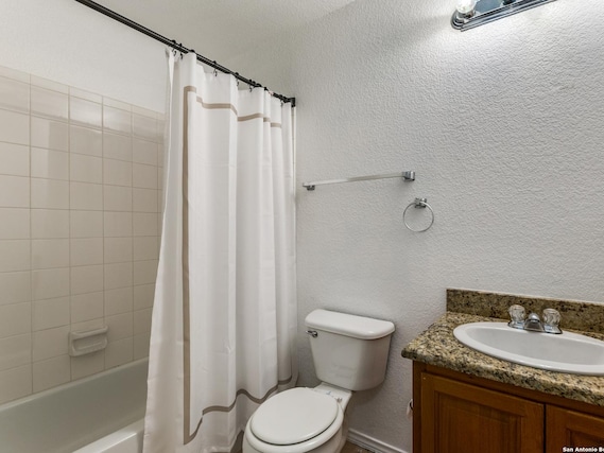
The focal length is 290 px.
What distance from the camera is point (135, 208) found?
1.95 meters

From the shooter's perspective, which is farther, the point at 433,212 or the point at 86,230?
the point at 86,230

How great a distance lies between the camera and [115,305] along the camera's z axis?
1852 mm

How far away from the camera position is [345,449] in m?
1.58

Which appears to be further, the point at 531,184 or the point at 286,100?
the point at 286,100

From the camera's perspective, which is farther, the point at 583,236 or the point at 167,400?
the point at 167,400

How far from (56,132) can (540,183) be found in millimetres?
2355

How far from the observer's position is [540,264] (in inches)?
43.9

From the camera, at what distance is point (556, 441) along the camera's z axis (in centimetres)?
71

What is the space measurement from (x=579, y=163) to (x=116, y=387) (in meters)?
2.58

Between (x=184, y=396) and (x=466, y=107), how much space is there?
1768 millimetres

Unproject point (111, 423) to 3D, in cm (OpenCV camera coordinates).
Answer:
(-110, 115, 173)

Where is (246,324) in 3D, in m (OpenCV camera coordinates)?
(-0.29, 0.53, 1.57)

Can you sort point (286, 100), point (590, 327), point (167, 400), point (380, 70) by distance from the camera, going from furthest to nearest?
point (286, 100) → point (380, 70) → point (167, 400) → point (590, 327)

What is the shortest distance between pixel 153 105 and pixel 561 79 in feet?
7.45

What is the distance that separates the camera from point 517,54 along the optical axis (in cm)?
116

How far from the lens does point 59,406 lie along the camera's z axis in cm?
157

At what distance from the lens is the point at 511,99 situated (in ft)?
3.84

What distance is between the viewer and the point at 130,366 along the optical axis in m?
1.86

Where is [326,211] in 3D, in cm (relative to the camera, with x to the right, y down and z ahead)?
(15, -9, 173)

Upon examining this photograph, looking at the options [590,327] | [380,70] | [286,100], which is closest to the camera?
[590,327]

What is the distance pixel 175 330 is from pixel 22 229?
1005 mm

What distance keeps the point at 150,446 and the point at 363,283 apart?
3.88 feet
